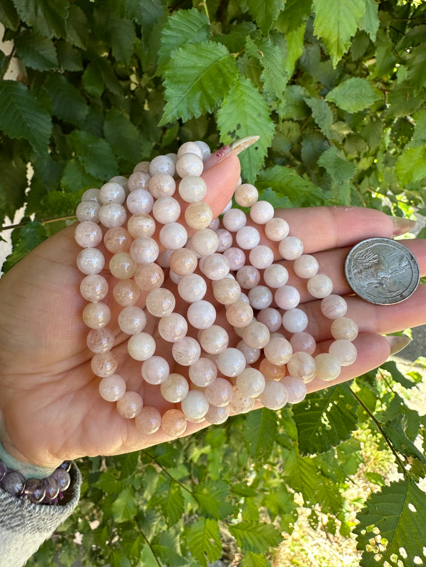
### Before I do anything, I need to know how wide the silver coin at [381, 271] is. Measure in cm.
2.4

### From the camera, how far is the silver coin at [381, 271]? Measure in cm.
19.6

